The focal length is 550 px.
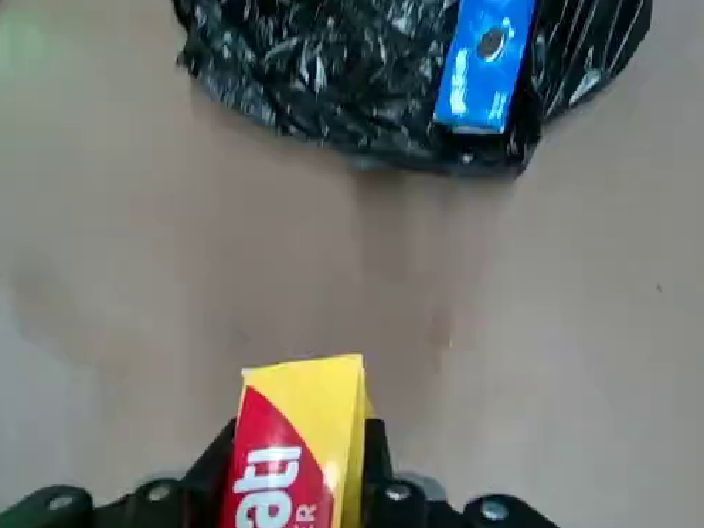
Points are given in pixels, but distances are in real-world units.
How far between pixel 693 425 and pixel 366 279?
32.2 cm

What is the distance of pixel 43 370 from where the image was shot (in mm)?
635

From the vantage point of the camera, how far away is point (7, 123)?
1.892 ft

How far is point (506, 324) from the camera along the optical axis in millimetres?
513

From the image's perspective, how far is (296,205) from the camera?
52.9 centimetres

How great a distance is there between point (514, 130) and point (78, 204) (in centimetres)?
44.7

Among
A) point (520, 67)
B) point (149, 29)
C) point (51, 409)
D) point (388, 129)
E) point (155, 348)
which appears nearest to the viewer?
point (520, 67)

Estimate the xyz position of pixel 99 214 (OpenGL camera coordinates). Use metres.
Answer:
(-0.269, 0.053, -0.576)

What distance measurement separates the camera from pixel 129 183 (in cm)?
56.1

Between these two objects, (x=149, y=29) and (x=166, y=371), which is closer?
(x=149, y=29)

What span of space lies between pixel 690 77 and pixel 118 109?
515 millimetres

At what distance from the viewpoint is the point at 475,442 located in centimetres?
54.4

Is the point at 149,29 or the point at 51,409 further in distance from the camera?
the point at 51,409

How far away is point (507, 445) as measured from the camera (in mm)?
538

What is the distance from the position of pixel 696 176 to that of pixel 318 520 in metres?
0.468

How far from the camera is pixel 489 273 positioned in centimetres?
50.7

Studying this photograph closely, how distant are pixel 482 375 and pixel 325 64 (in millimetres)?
323

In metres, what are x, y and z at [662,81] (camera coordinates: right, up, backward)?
(0.249, 0.147, -0.446)

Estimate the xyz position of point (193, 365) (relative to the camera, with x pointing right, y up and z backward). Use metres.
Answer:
(-0.173, -0.111, -0.592)

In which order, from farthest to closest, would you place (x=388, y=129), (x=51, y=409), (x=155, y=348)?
(x=51, y=409)
(x=155, y=348)
(x=388, y=129)

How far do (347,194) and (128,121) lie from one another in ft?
0.778

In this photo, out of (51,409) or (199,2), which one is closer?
(199,2)

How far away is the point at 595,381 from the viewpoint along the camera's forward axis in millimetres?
508
